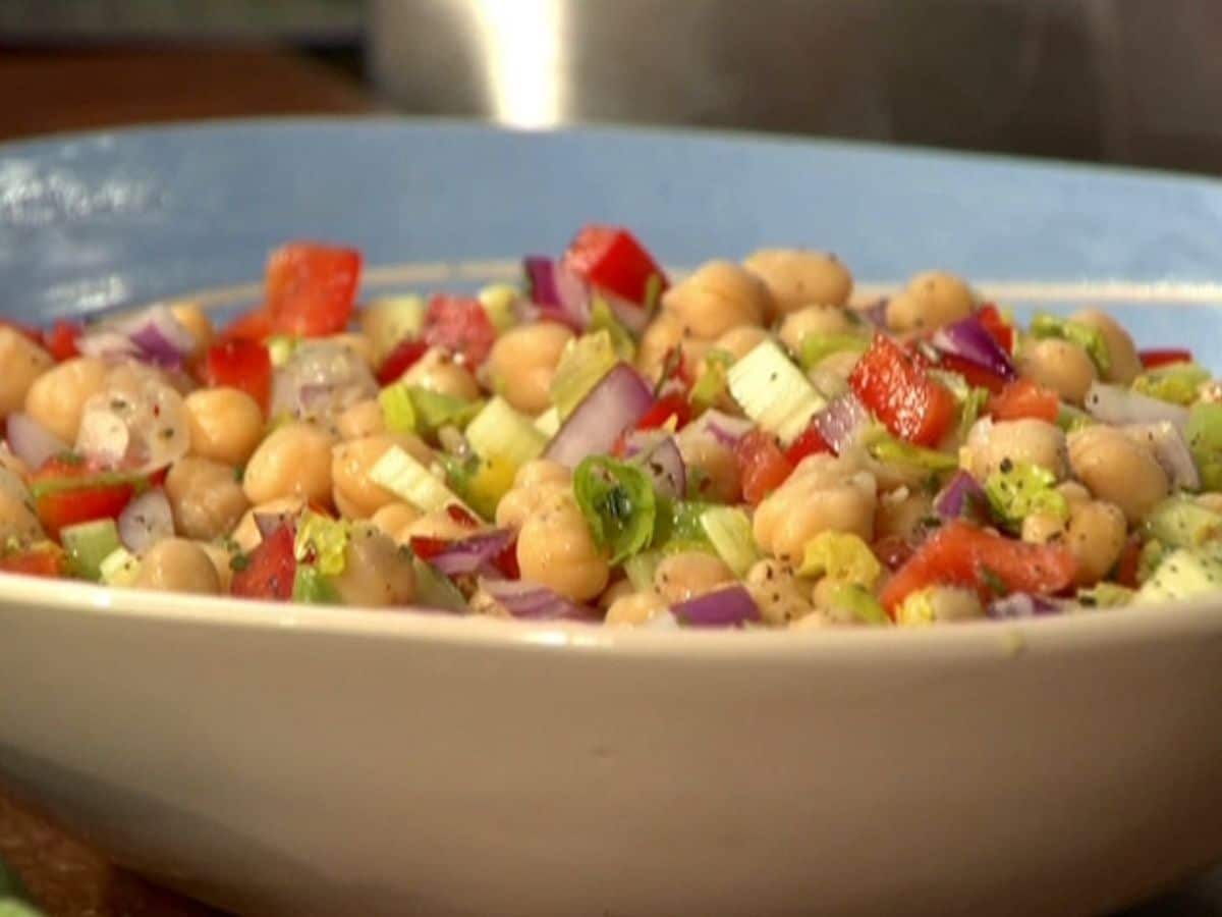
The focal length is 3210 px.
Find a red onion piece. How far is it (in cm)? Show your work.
Location: (536, 601)
Opposite edges: (479, 585), (598, 618)
Apparent size = √((598 - 479)² + (618 - 585)²) = 123 px
True size ≈ 1.2 cm
Depth = focal length · true size / apparent size = 3210 · 1.2 / 123 = 31.3 cm
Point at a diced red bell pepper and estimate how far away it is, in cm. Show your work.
Location: (982, 563)
Opposite edges: (896, 571), (1076, 561)
Apparent size = √((1076 - 896)² + (571 - 561)²) = 180 px
True size ≈ 1.8 cm
Depth = focal length · true size / apparent size = 3210 · 1.8 / 180 = 32.1 cm
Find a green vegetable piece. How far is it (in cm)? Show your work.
Location: (616, 505)
Opposite edges: (594, 456), (636, 552)
Apparent size = √((636 - 594)² + (552 - 456)²) = 105 px
True size ≈ 1.1 cm
Depth = focal length · true size / apparent size = 3210 · 1.1 / 105 = 33.6 cm
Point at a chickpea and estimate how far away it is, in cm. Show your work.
Location: (815, 506)
Opposite edges: (756, 534), (874, 478)
Apparent size = √((874 - 756)² + (534 - 478)²) = 131 px
True size ≈ 1.3 cm
Depth = focal length · true size / apparent size = 3210 · 1.3 / 131 = 31.9 cm
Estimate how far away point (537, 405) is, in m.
0.390
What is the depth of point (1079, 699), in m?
0.277
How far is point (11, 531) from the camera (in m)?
0.345
